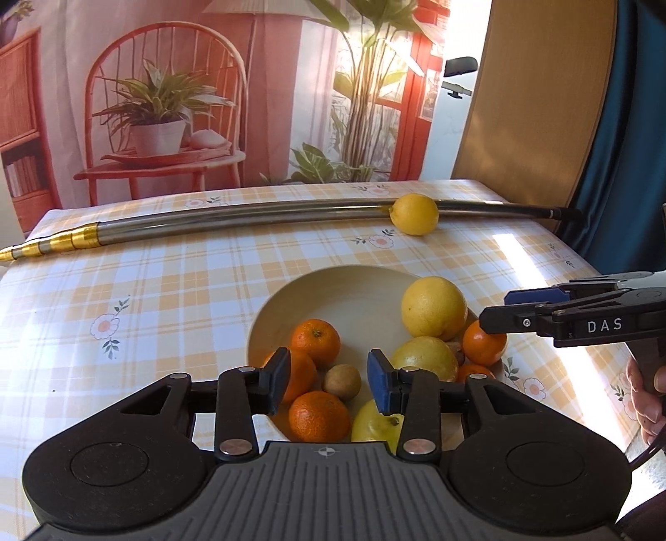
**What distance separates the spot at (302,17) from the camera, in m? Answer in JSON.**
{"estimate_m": 0.508}

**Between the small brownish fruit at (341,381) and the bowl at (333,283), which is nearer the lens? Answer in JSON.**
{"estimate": "small brownish fruit"}

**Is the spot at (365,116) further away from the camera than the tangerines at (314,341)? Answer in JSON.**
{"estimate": true}

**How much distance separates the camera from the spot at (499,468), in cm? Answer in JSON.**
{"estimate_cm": 4.8}

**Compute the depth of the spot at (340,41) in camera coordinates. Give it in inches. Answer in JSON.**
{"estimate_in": 22.4}

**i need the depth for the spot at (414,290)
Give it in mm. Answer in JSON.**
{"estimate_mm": 240}

